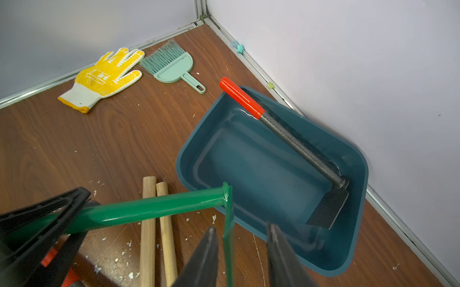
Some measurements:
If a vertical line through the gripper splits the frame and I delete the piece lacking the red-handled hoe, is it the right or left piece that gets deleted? left
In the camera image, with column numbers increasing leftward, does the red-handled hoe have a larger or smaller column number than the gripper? smaller
